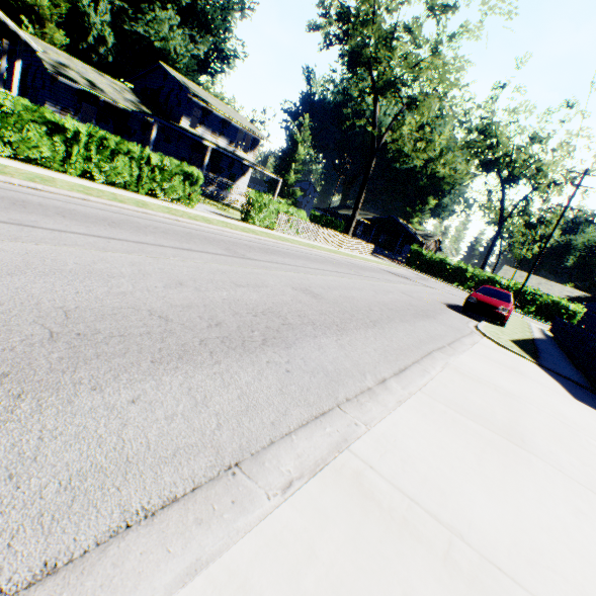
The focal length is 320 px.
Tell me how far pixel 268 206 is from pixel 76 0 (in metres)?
38.2

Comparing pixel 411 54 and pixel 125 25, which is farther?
pixel 125 25

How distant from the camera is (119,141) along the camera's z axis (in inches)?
457

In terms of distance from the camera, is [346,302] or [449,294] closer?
[346,302]

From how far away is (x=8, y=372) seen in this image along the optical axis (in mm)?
2141

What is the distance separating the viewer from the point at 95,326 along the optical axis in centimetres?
303

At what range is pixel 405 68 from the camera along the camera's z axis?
22060 millimetres

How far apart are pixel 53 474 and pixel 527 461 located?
13.7 feet

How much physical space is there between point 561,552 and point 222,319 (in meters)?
3.79

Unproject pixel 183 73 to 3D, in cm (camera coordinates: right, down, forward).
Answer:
(-1437, -2829, 4064)

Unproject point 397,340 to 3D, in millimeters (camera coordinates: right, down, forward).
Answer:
(1958, 835, 6374)

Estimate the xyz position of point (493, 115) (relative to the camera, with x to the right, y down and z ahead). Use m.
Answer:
(26.20, -24.43, 42.99)

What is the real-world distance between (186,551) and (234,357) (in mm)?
1962

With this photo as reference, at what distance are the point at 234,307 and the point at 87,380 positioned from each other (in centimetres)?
261

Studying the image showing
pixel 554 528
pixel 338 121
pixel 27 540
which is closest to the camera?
pixel 27 540

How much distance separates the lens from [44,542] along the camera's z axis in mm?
1359

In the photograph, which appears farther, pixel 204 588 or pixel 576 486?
pixel 576 486

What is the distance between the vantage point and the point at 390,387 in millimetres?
4086

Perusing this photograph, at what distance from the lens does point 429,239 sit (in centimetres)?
5657

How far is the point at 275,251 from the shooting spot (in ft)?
40.3

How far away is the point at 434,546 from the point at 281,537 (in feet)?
3.29

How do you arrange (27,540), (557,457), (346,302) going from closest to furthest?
(27,540) → (557,457) → (346,302)

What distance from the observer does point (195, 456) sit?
2.04 m
